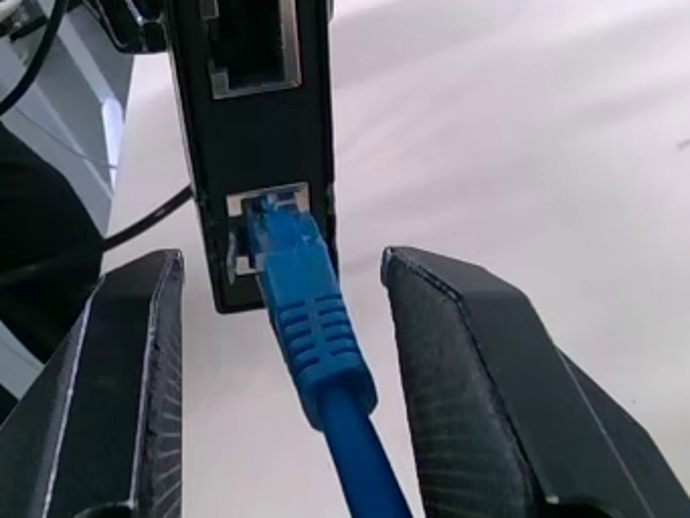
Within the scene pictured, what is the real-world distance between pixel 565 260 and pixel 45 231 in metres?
0.682

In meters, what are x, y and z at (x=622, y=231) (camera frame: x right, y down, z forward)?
(0.090, -0.009, 0.282)

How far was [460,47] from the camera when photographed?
40.0cm

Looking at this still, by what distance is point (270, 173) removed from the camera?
0.119 metres

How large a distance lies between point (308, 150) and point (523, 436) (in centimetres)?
6.3

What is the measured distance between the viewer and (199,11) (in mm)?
105

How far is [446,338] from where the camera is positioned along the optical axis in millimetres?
82

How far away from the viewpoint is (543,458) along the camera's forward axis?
6.4 cm

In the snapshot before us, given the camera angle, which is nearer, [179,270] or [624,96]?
[179,270]

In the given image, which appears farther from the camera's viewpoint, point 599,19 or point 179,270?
point 599,19

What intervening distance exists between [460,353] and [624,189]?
9.32 inches

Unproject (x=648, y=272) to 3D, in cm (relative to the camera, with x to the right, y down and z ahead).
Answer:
(9.3, 0.4, 26.6)

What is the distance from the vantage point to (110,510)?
0.057 m

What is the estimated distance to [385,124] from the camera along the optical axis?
0.377 metres

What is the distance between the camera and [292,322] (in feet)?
0.318

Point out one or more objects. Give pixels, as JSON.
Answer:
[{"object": "blue Ethernet cable", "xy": [314, 336]}]
